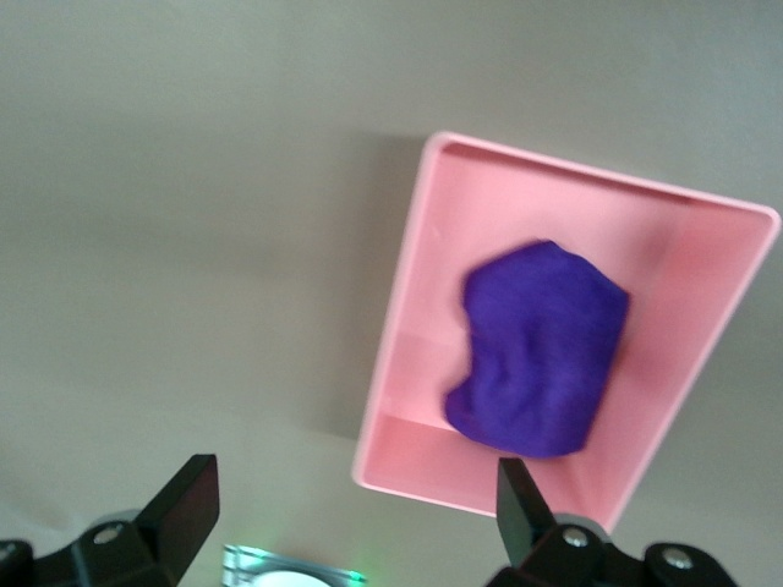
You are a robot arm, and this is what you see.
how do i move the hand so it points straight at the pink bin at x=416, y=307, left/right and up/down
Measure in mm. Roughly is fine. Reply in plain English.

Aligning the claw with the pink bin at x=416, y=307 in the gripper's own frame takes 36 millimeters right and 11 millimeters up.

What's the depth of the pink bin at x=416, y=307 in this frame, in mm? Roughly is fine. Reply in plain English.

The camera sees the pink bin at x=416, y=307 at a depth of 475 millimeters.

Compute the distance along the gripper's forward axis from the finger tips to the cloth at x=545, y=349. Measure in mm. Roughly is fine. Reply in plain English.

The gripper's remaining advance to be level with the cloth at x=545, y=349 is 291 millimeters.

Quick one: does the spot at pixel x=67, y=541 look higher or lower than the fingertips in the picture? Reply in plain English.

The spot at pixel x=67, y=541 is lower in the picture.

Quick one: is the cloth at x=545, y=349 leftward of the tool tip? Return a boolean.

false

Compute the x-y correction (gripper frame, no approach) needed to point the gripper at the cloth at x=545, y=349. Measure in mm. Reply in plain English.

To center the cloth at x=545, y=349 on the tool axis, the gripper moves 159 millimeters right and 26 millimeters down.

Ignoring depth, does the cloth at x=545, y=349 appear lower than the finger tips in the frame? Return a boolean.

False.

